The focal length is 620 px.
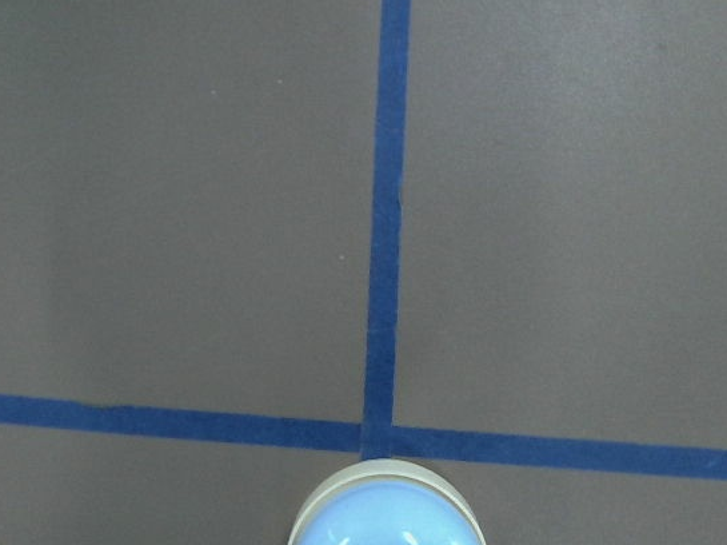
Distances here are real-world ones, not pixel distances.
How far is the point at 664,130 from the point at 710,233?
0.123 feet

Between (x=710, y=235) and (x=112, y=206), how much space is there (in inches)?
7.98

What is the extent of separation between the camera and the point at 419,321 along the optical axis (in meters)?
0.207

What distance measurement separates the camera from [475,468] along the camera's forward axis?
8.02 inches

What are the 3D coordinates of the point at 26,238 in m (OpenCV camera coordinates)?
(-0.118, -0.012, 0.211)

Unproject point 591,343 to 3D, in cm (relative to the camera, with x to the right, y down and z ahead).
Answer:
(7.5, 2.4, 20.6)

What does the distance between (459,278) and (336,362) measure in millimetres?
50

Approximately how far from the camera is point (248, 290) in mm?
209

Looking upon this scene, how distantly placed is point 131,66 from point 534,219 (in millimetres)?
149

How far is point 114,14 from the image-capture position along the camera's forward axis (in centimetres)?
21.6

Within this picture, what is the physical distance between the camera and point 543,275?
0.207 meters

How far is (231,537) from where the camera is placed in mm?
204

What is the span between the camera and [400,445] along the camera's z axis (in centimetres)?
20.4

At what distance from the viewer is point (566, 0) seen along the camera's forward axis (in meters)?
0.213

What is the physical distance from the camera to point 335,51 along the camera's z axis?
213 mm

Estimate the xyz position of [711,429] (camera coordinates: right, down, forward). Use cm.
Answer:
(11.4, 5.1, 20.3)

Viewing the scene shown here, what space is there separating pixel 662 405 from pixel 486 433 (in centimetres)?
5.8

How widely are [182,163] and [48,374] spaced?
0.086m
